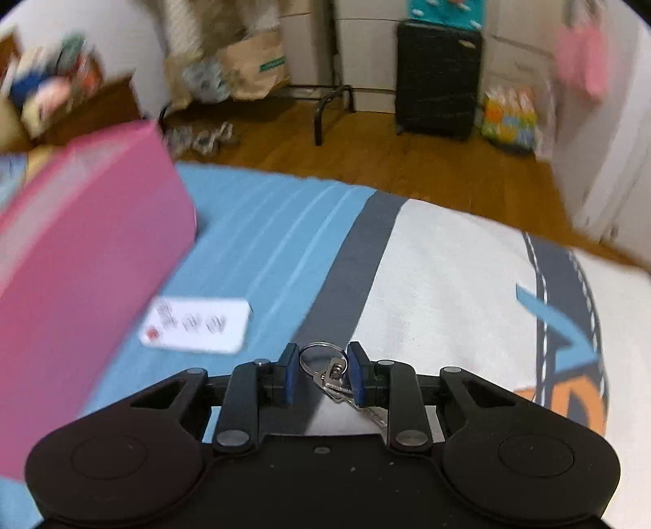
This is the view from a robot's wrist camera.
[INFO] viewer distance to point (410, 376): 87 mm
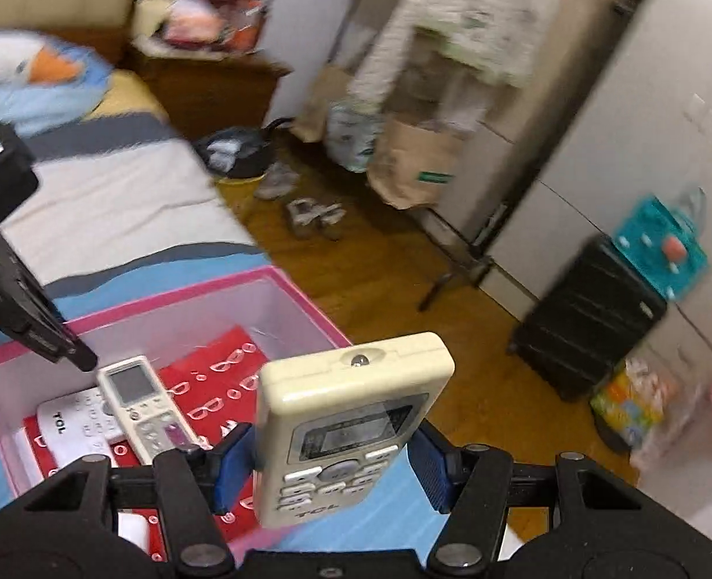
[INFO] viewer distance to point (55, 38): 706 mm
